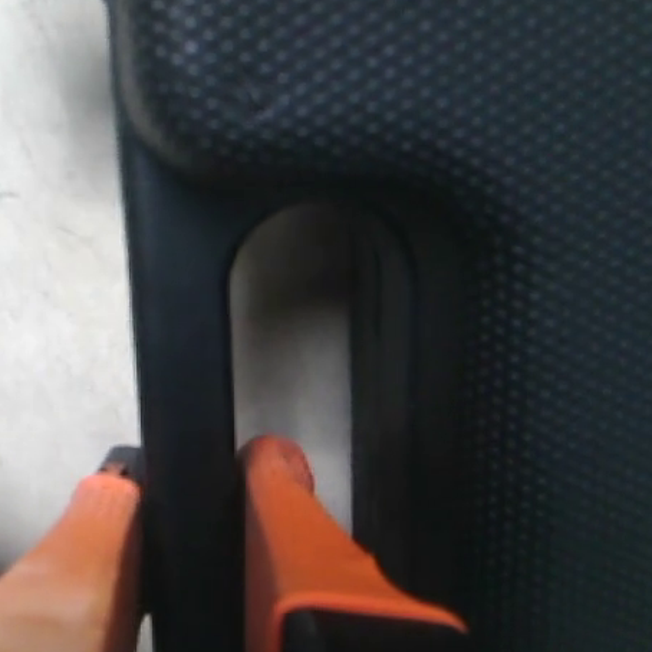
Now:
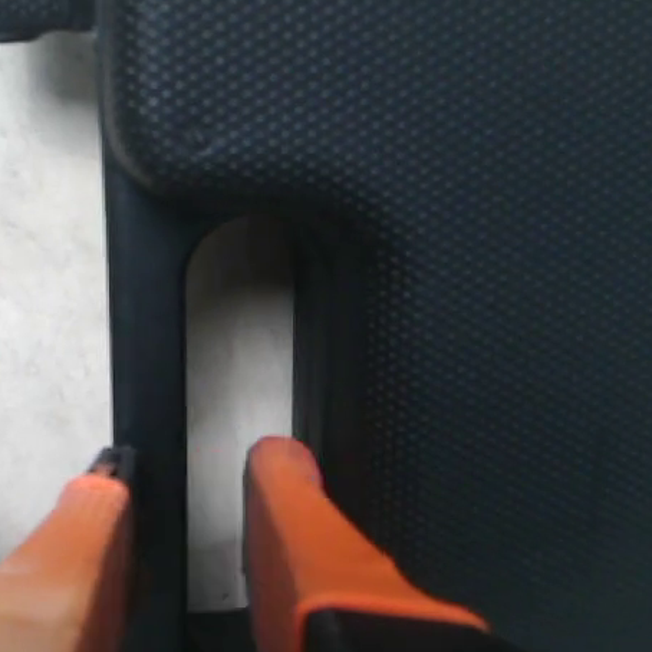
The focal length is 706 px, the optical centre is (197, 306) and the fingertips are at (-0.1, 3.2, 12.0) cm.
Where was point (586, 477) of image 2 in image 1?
out of view
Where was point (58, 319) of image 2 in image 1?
[114, 332]
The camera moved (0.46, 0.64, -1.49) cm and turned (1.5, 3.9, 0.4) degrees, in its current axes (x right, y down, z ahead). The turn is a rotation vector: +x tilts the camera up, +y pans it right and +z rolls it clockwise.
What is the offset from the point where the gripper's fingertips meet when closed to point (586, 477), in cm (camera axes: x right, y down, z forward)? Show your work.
In image 1: out of view, so can't triangulate
Depth by eye: about 11.0 cm
Right of the camera = (x - centre x) * depth / focal length = (586 - 197) * 11.0 / 706 = 6.1 cm
Down from the camera = (y - centre y) * depth / focal length = (477 - 306) * 11.0 / 706 = 2.7 cm
Offset = (right, down, depth) - fingertips = (6.1, 2.7, 11.0) - (-0.1, 3.2, 12.0) = (6.2, -0.5, -1.0) cm
Would closing now pinch that exact spot? no
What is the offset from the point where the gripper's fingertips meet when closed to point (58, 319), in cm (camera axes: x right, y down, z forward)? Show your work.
In image 1: (114, 332)
Lens distortion: small
Without the rotation = (114, 332) rotated by (-1.5, -3.9, -0.4) degrees = (65, 352)
Disparity in y = 352 - 319 = 33 px
Pixels from centre = 352 - 306 = 46 px
Depth = (focal length * move down - pixels from centre * move ahead) / disparity = (706 * 0.64 - 46 * (-1.49)) / 33 = (451.84 - (-68.54)) / 33 = 520.38 / 33 = 15.8 cm
Right of the camera = (x - centre x) * depth / focal length = (58 - 197) * 15.8 / 706 = -3.1 cm
Down from the camera = (y - centre y) * depth / focal length = (319 - 306) * 15.8 / 706 = 0.3 cm
Offset = (right, down, depth) - fingertips = (-3.1, 0.3, 15.8) - (-0.1, 3.2, 12.0) = (-3.0, -2.9, 3.8) cm
Would closing now pinch that exact spot? no
